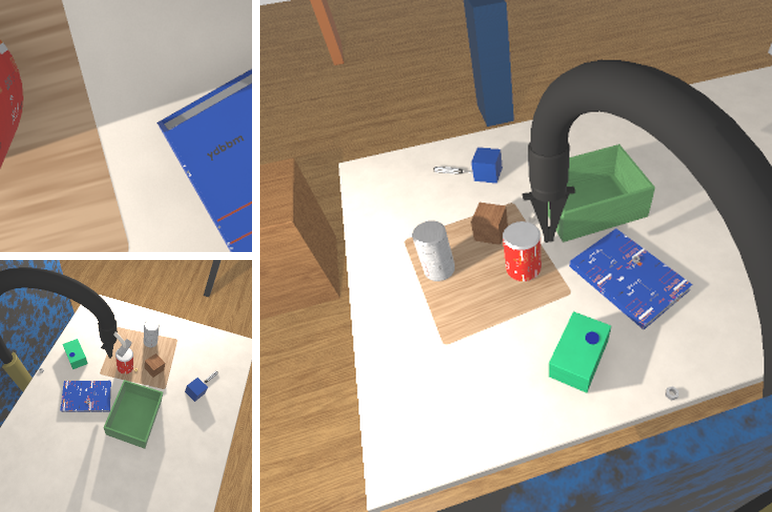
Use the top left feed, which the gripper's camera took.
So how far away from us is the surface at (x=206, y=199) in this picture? 231mm
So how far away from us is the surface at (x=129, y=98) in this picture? 238mm
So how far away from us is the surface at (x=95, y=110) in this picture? 238mm
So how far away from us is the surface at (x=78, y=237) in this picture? 250mm
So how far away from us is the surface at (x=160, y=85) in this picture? 239mm
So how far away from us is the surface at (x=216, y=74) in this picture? 240mm
